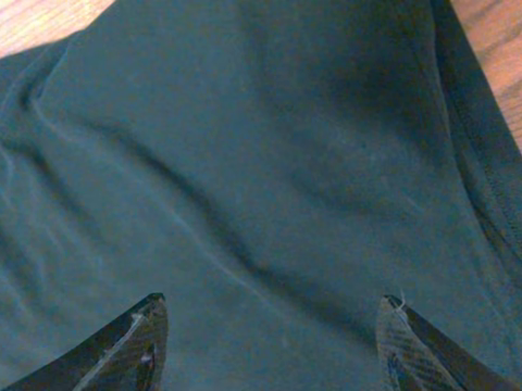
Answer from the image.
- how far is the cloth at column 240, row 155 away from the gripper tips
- The gap is 6.0 in.
